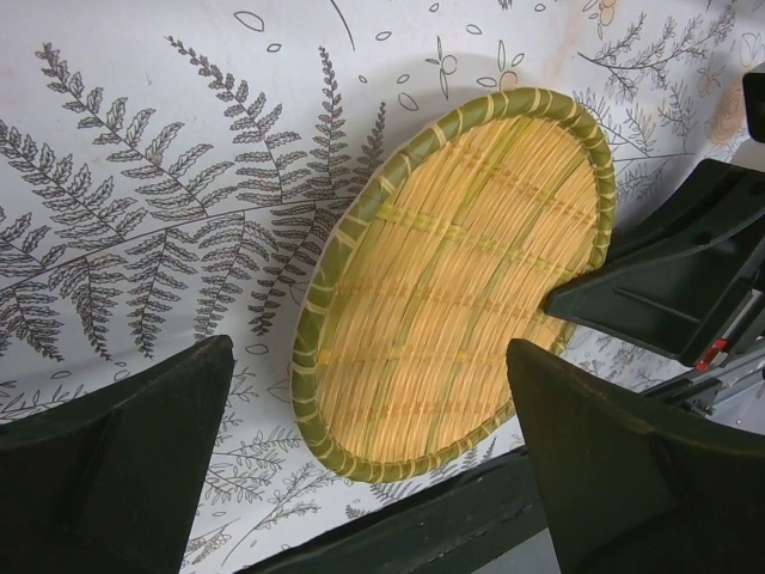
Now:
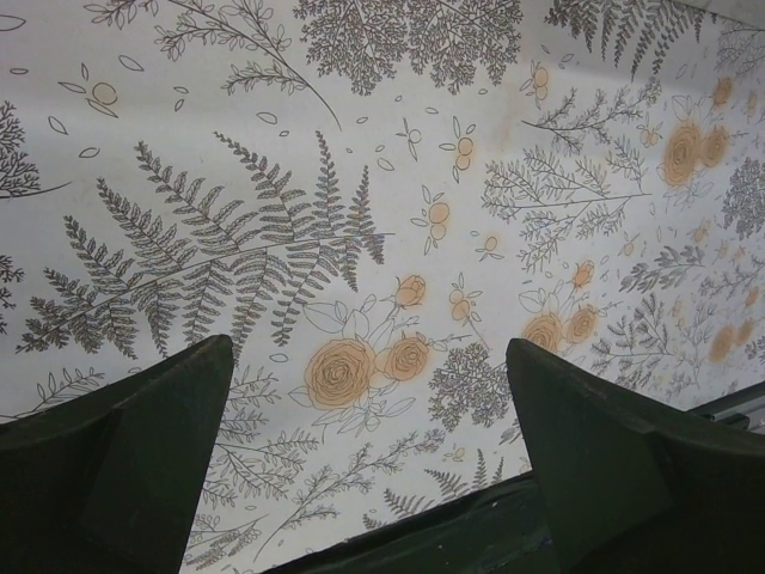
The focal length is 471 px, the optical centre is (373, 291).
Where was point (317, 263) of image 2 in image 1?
[310, 232]
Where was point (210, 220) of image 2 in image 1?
[165, 172]
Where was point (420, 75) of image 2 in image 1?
out of view
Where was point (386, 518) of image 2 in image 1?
[370, 506]
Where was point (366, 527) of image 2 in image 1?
[348, 518]
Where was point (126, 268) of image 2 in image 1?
[37, 240]
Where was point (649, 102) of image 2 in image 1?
[718, 39]
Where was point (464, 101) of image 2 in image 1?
[515, 19]
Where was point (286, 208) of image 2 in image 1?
[273, 158]
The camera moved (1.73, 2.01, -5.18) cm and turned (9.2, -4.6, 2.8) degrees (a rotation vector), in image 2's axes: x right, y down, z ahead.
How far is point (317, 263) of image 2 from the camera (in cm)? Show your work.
In image 1: (310, 232)
Lens distortion: small
With the camera's turn undone = (310, 232) rotated by (-9.2, 4.6, -2.8) degrees = (348, 310)
Parallax in y = 310 - 263 = 47 px
Pixels from centre = 310 - 291 = 19 px
Depth = (focal length * move down - pixels from centre * move ahead) / parallax = (471 * 2.01 - 19 * (-5.18)) / 47 = (946.71 - (-98.42)) / 47 = 1045.13 / 47 = 22.2 cm
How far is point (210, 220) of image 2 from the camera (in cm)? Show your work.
In image 1: (165, 172)
Lens distortion: small
With the camera's turn undone = (165, 172) rotated by (-9.2, 4.6, -2.8) degrees = (210, 261)
Parallax in y = 261 - 220 = 41 px
Pixels from centre = 261 - 291 = -30 px
Depth = (focal length * move down - pixels from centre * move ahead) / parallax = (471 * 2.01 - (-30) * (-5.18)) / 41 = (946.71 - 155.4) / 41 = 791.31 / 41 = 19.3 cm
